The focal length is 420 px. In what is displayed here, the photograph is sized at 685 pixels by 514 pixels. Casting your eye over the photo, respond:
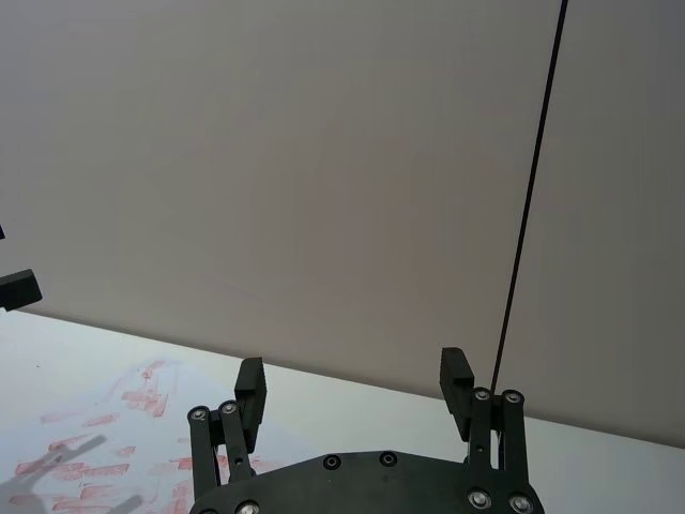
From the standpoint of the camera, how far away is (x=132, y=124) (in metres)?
0.473

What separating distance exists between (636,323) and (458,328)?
16.7 cm

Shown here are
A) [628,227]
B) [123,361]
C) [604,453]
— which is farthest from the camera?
[123,361]

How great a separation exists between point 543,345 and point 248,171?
0.359m

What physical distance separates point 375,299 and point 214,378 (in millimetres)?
206

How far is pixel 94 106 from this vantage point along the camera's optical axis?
0.478 meters

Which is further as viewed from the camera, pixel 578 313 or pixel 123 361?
pixel 123 361

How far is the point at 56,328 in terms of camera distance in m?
0.561

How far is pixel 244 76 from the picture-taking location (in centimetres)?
42.5

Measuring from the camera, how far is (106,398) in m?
0.442

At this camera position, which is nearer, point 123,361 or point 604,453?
point 604,453

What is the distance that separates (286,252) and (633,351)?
0.368 m

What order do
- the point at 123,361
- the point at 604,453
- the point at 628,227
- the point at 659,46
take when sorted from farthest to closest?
the point at 123,361
the point at 604,453
the point at 628,227
the point at 659,46

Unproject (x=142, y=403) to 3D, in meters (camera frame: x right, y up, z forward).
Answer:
(-0.212, -0.153, 0.438)

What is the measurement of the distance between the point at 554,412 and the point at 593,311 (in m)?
0.124

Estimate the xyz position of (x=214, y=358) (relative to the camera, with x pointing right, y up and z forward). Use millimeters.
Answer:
(-160, -124, 517)

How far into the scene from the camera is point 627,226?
14.86 inches

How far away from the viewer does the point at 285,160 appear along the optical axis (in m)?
0.440

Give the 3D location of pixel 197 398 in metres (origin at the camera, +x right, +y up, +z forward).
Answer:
(-0.158, -0.151, 0.448)

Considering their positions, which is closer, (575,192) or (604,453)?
(575,192)

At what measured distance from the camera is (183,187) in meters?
0.481

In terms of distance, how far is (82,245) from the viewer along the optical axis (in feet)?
1.783

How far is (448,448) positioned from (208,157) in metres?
0.390
